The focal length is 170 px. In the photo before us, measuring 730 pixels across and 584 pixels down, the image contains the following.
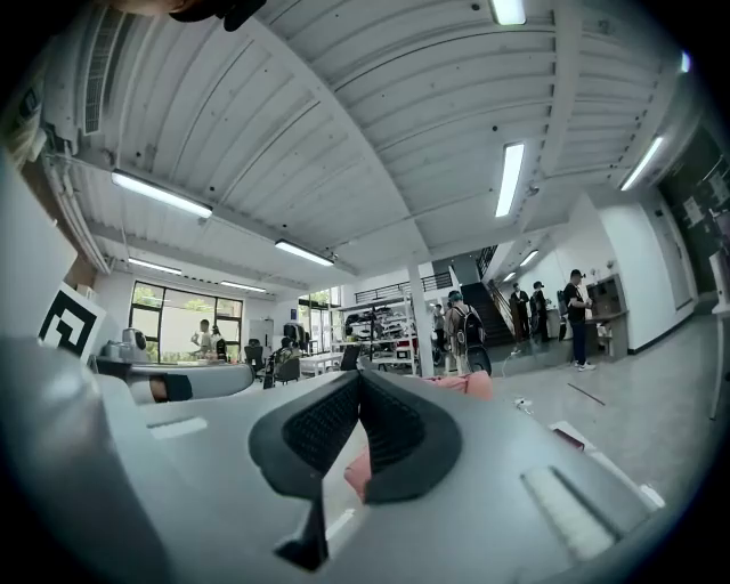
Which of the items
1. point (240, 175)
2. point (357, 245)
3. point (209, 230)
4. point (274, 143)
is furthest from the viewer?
point (357, 245)

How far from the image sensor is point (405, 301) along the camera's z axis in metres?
3.33

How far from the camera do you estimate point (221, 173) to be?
4.704 feet

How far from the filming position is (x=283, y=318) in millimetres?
5264

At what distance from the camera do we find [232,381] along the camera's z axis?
2.051 feet

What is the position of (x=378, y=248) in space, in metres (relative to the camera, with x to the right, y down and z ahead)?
(0.349, -0.838, 3.600)

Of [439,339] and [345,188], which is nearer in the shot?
[345,188]

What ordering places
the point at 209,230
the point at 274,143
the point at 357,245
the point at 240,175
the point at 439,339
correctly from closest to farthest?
the point at 274,143 < the point at 240,175 < the point at 209,230 < the point at 357,245 < the point at 439,339

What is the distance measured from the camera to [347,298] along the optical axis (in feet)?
15.87

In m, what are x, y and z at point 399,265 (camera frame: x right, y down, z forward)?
(0.906, -0.537, 4.045)

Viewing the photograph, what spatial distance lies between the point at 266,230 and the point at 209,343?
371.2 cm

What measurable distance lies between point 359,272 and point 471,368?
3422 millimetres

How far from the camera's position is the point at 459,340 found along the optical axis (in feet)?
6.66

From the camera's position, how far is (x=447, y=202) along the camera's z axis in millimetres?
2345

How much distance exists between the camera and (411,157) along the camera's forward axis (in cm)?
162.8

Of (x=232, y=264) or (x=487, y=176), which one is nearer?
(x=487, y=176)

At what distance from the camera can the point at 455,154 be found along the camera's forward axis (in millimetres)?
1541

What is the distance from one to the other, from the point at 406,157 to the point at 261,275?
4156mm

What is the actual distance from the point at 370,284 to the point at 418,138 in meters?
3.67

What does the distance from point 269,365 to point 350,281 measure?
9.441ft

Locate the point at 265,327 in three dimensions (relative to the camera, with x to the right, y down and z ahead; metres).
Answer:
(-3.054, 1.276, 5.042)

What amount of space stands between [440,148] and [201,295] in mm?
6610

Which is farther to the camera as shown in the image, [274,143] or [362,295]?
[362,295]
